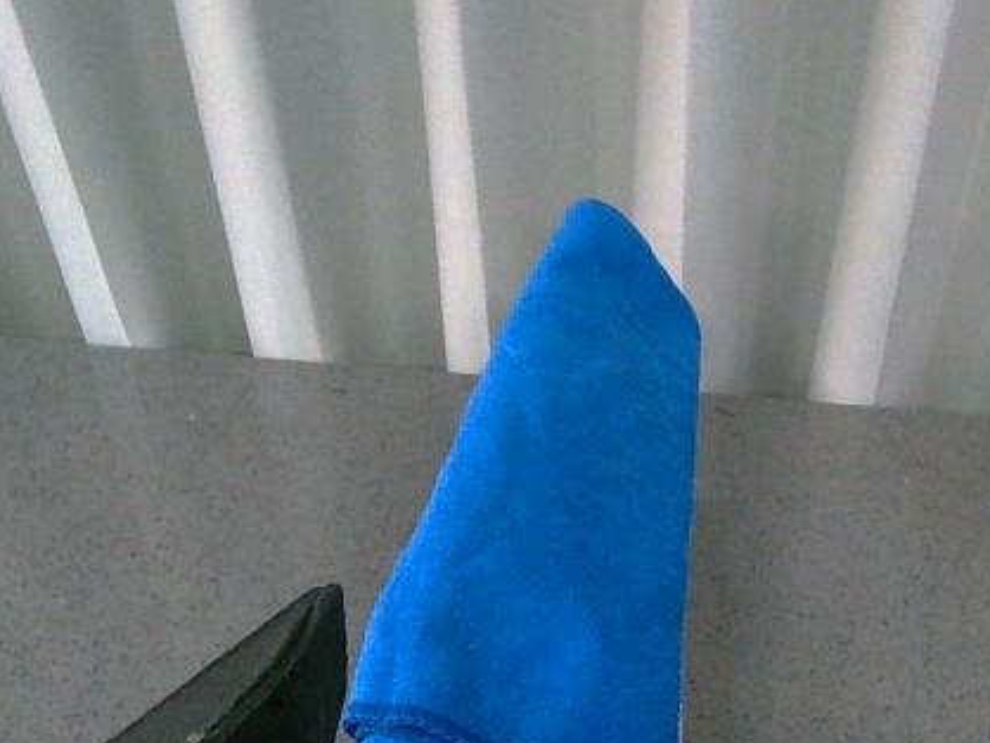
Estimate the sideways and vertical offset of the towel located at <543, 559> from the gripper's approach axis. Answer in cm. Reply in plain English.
In the end effector's frame, pointing the fingers straight at the towel located at <543, 559> calls for a shift of 4.0 cm left and 12.4 cm down.
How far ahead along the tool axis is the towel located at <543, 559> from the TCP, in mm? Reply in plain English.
In the gripper's forward direction, the gap from the tips to the towel located at <543, 559> measures 171 mm.
